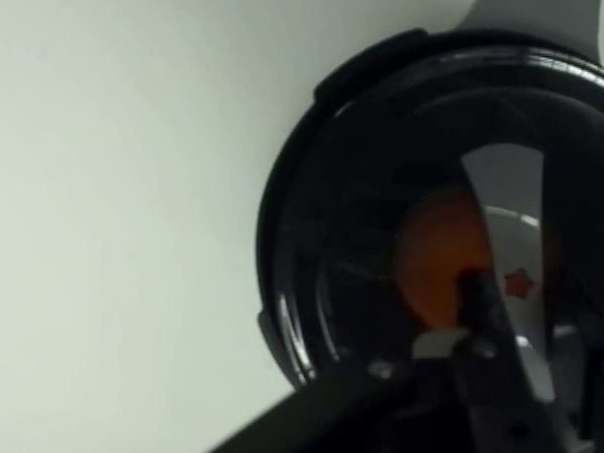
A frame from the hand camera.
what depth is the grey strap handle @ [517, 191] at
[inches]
6.7 in
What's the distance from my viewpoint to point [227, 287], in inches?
10.9 in
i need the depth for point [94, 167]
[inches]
10.5 in
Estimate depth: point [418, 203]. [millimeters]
182 mm
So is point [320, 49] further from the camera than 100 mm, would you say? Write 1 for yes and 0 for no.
1
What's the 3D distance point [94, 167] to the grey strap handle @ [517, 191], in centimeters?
15.7 cm
